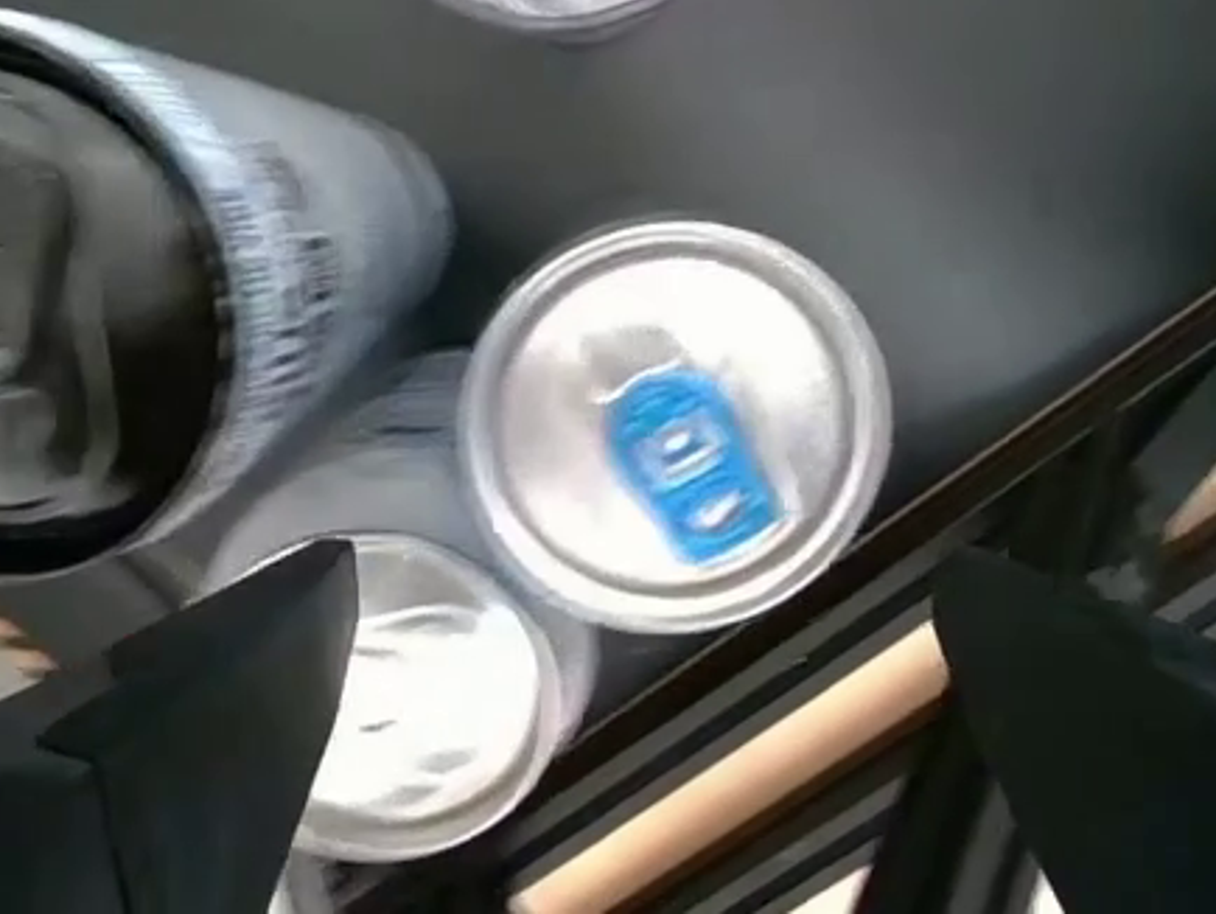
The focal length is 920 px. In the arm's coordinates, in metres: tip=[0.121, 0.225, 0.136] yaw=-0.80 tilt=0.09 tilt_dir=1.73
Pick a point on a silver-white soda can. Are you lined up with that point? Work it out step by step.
Silver-white soda can: at (477, 660)
Where the gripper would land: (649, 527)
Error right in the image ≈ -0.025 m
Error up in the image ≈ -0.026 m
Image right, in the arm's axes = (cos(yaw), sin(yaw)) = (cos(-0.80), sin(-0.80)) = (0.697, -0.717)
Image up, in the arm's axes = (-sin(yaw), cos(yaw)) = (0.717, 0.697)
Move = error right * image right + error up * image up = -0.025 * (0.697, -0.717) + (-0.026) * (0.717, 0.697) = (-0.036, 0.000) m
Target = tip + move = (0.121, 0.225) + (-0.036, 0.000) = (0.085, 0.225) m
Distance to move = sqrt((-0.036)^2 + 0.000^2) = 0.036 m
Lined up (within 0.02 m)? 0.036 >= 0.02, so no
